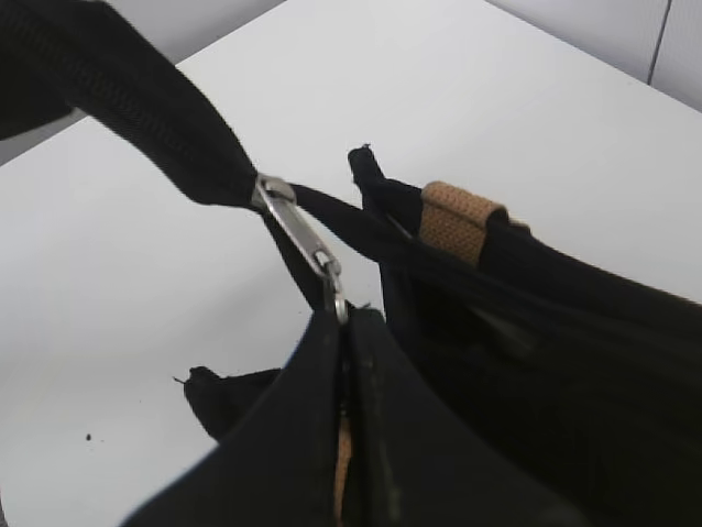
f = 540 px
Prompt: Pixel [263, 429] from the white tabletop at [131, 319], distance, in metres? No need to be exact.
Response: 0.40 m.

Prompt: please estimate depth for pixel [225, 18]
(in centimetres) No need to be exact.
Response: 64 cm.

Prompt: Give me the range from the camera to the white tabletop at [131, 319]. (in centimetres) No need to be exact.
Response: 44 cm.

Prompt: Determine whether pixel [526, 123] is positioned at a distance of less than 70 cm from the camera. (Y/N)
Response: Y.

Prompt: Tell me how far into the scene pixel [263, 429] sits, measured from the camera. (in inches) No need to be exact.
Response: 3 in.

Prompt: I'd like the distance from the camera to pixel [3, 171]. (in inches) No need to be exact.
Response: 23 in.

